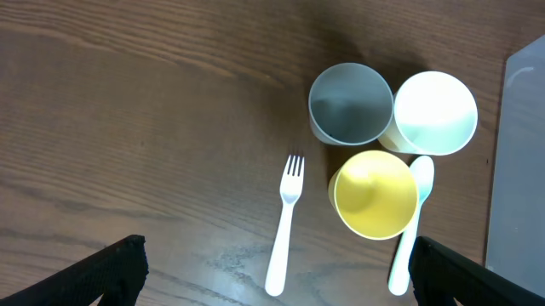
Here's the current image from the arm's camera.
- If I'm looking through this camera, how far away is the grey cup? (Unit: centimeters) Return JSON.
- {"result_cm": 31.3}
- Which side of the fingers is the fork on, and how far over? (Unit: centimeters) Return JSON. Count right as positive.
- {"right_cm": 2.3}
- How far do I shift left or right to line up with the grey cup? (Unit: centimeters) Return JSON. Count right as positive.
- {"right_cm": 8.7}
- would 10 centimeters of forward travel leave the gripper short of the fork
Return JSON.
- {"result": true}
